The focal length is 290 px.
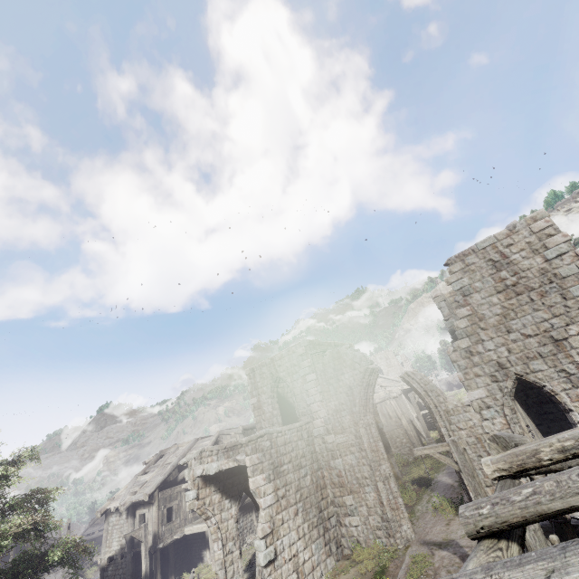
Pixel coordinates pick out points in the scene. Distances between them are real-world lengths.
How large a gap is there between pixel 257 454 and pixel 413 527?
28.1 ft

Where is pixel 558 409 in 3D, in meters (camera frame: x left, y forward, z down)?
(-13.56, 14.59, 6.04)

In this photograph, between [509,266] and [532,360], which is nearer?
[532,360]

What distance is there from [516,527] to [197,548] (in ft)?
89.0

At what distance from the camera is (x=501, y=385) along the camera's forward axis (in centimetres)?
1185

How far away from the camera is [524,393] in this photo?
15.5 meters

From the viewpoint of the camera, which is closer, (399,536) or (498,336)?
(498,336)

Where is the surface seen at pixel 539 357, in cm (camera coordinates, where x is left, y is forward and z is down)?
(-974, 1127, 266)

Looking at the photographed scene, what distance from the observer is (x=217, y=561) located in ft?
42.9

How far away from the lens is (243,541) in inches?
865

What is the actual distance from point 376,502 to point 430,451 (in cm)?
739

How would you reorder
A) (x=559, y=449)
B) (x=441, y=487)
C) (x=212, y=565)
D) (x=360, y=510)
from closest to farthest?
1. (x=559, y=449)
2. (x=360, y=510)
3. (x=441, y=487)
4. (x=212, y=565)

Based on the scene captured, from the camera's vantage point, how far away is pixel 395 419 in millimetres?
25578

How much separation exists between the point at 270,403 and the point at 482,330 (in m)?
12.9

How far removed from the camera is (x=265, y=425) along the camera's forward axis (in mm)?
19078

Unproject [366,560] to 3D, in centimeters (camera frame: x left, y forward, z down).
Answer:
(-342, 1280, 1198)

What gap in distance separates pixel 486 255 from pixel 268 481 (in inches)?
557

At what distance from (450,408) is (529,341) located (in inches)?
166

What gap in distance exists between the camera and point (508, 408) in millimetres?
11555

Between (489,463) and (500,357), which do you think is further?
(500,357)

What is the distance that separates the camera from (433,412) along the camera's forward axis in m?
13.1

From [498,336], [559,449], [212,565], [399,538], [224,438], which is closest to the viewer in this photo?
[559,449]

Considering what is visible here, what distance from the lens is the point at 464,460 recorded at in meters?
8.26
